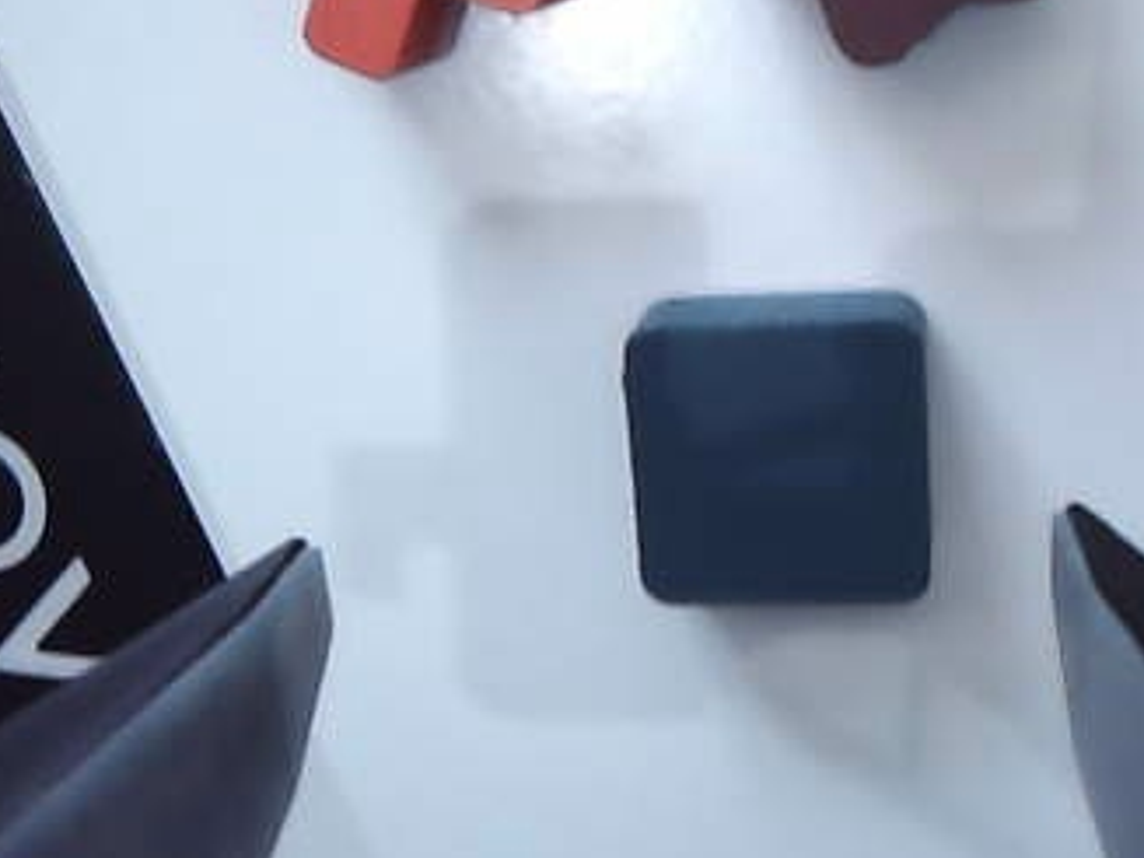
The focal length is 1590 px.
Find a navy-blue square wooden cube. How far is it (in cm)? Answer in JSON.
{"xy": [778, 411], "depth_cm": 17.6}
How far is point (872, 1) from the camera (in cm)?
16.6
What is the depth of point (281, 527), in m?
0.204
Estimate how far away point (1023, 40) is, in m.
0.178
